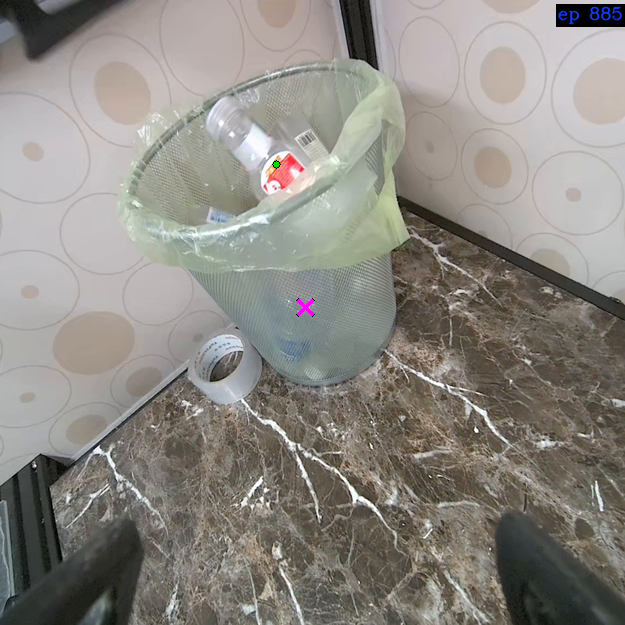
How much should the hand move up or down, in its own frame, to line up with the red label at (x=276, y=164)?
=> up by 56 mm
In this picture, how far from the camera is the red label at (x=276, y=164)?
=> 370 mm
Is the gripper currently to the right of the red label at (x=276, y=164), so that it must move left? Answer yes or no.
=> yes
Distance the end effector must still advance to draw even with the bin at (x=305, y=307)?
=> 280 mm
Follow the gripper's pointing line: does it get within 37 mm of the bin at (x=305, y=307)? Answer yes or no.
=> no
